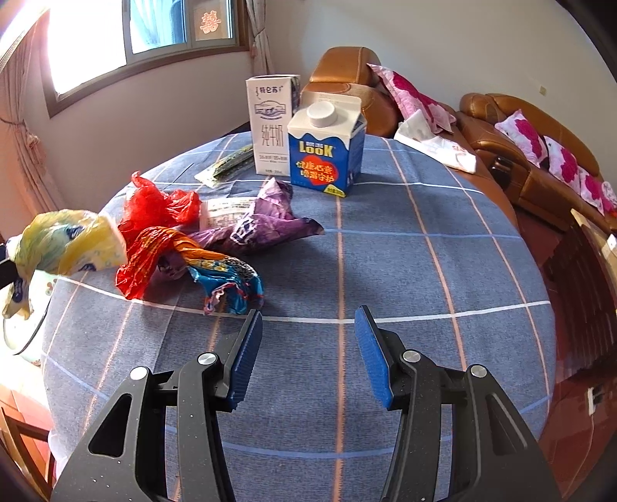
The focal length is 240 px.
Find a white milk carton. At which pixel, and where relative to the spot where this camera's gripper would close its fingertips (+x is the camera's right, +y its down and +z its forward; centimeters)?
[272, 124], offset (-3.9, -18.7, 11.9)

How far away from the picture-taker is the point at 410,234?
218 millimetres

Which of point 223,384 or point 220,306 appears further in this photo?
point 220,306

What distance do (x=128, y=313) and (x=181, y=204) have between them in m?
0.110

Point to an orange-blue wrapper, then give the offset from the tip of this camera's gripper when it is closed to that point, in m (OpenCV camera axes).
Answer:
[216, 270], offset (-0.063, -0.024, 0.028)

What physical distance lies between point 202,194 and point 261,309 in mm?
183

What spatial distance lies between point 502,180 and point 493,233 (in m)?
1.544

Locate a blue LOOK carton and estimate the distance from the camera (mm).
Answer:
(326, 155), 238 mm

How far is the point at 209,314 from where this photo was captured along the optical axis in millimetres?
165

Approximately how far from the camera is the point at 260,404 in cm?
12.2

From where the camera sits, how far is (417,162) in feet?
1.020

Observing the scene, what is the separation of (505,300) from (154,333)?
0.977 ft

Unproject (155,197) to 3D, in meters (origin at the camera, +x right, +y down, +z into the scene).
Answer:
(-0.141, -0.053, 0.188)

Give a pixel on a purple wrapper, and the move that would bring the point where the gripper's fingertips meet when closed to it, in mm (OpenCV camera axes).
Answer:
(258, 224), offset (-35, -58, 42)

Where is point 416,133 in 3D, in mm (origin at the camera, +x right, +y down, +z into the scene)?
(543, -586, 968)

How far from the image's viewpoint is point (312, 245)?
8.33 inches

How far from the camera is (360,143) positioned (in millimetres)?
250

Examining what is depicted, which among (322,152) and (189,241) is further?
(322,152)

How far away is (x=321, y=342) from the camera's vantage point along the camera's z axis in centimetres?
15.1

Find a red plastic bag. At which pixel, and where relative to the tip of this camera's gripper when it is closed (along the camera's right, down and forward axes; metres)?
(154, 205), offset (-0.142, -0.081, 0.058)

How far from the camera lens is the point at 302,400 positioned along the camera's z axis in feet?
0.408

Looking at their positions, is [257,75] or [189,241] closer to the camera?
[189,241]
